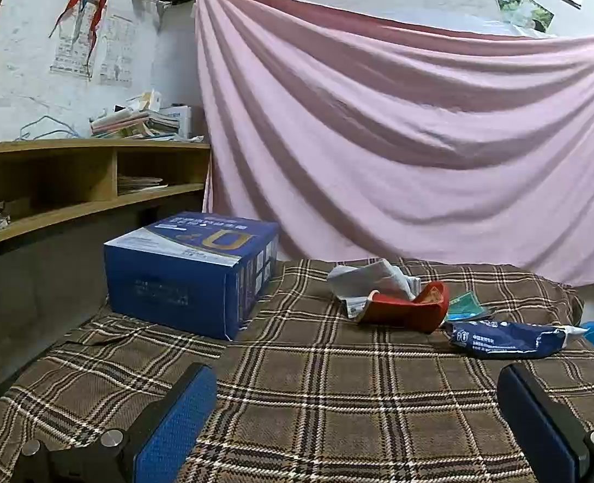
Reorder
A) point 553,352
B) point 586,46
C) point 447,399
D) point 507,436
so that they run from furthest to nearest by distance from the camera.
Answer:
point 586,46 > point 553,352 > point 447,399 > point 507,436

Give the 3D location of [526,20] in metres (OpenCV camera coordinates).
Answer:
(0.793, -0.866, 0.828)

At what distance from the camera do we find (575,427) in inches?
2.01

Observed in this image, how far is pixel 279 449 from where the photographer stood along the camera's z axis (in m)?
0.157

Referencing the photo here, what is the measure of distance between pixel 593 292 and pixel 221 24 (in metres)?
1.755

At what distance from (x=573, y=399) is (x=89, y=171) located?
0.883m

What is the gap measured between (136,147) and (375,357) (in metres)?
0.698

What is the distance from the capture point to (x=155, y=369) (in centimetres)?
22.5

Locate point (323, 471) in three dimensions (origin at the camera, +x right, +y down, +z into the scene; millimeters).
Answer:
(9, 115, 141)

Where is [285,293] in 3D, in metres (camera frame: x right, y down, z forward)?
(-0.014, 0.060, 0.392)

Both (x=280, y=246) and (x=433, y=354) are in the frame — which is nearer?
(x=433, y=354)

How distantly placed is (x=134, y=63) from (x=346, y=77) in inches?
31.30

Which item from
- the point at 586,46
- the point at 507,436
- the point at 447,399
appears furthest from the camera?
the point at 586,46

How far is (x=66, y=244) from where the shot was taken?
853 mm

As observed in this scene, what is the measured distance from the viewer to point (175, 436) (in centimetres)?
7.8

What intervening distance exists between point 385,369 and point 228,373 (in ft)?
0.394

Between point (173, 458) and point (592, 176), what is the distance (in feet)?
4.461

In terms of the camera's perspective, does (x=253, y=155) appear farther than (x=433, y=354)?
Yes

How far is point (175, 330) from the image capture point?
28.9 centimetres

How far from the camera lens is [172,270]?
0.285m

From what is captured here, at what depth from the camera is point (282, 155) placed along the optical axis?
1021 mm

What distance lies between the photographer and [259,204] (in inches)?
41.33

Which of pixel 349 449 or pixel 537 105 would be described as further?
pixel 537 105
